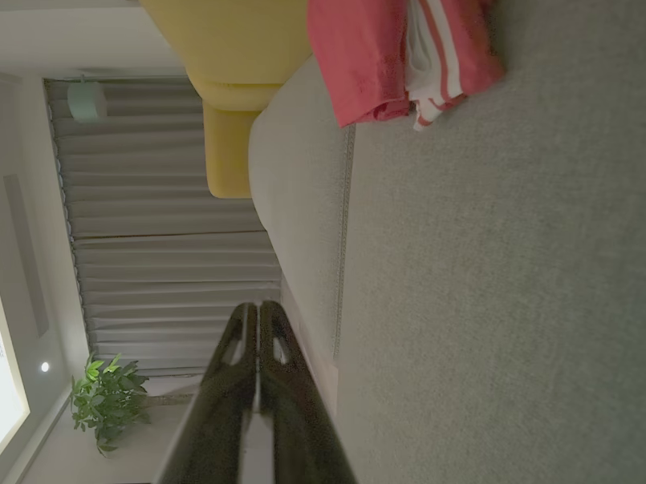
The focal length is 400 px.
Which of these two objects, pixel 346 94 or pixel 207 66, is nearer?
pixel 346 94

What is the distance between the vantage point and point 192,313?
3.672 m

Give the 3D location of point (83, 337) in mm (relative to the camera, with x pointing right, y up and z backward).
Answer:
(-2216, -881, -3326)

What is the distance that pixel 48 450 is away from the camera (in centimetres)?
260.8

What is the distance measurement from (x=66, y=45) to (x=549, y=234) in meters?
2.496

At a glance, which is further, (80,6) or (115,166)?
(115,166)

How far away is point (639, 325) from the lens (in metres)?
0.128

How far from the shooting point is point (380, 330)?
1.005 feet

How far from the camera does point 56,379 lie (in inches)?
121.67

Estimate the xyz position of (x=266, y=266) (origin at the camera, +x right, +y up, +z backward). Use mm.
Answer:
(-530, -233, -3730)

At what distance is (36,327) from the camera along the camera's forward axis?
2.920m

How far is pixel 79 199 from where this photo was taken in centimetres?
322.5

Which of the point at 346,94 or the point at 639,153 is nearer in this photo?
the point at 639,153

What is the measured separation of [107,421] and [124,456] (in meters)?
0.307

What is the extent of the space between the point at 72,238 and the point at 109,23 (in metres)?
2.263

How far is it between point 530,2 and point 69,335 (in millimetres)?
4056

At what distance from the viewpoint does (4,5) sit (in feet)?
4.576
